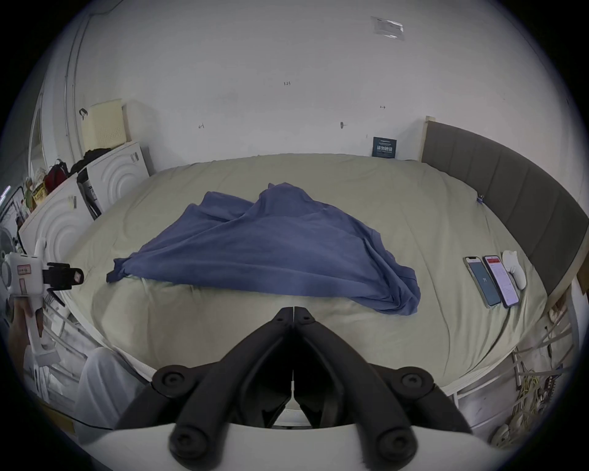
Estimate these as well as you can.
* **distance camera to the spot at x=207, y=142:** 1.073 m.
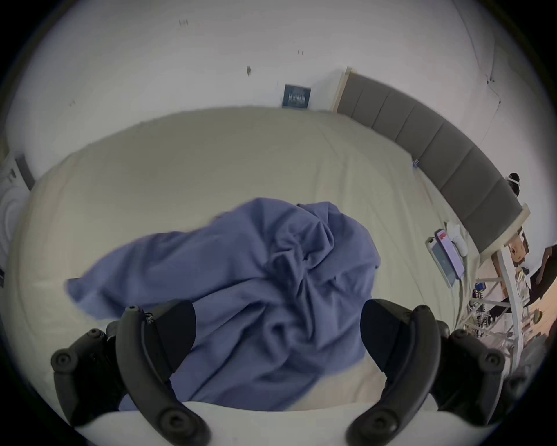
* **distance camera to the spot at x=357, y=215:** 0.350 m.
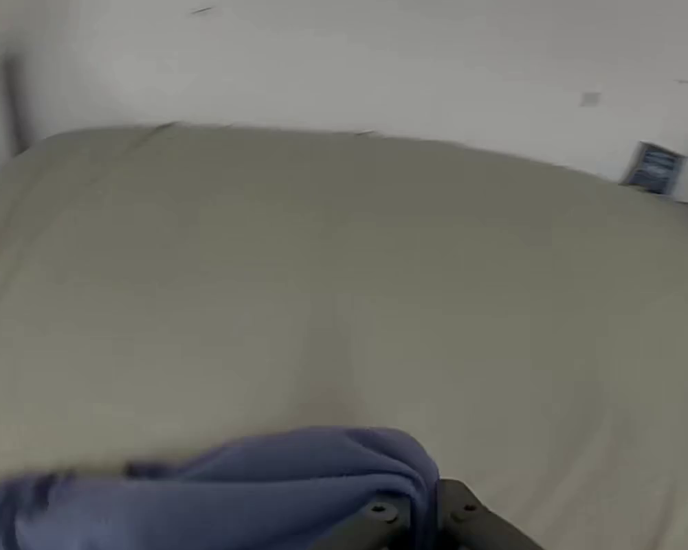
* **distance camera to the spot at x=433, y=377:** 0.350 m.
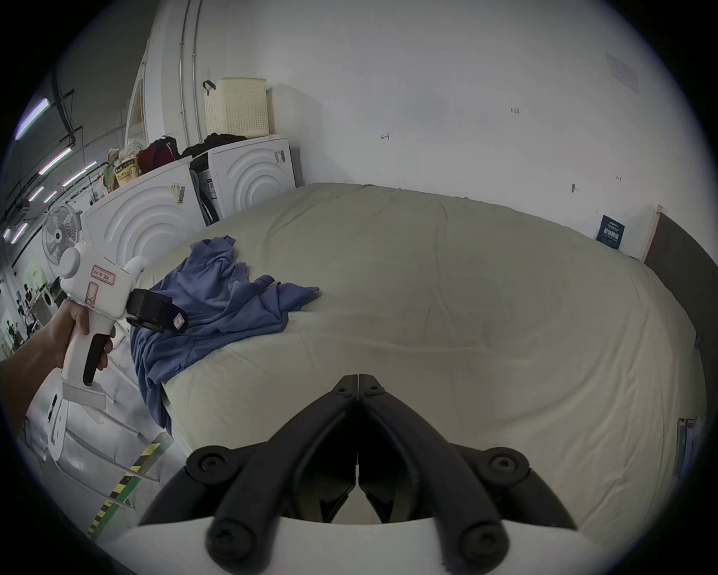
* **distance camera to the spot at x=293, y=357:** 0.255 m.
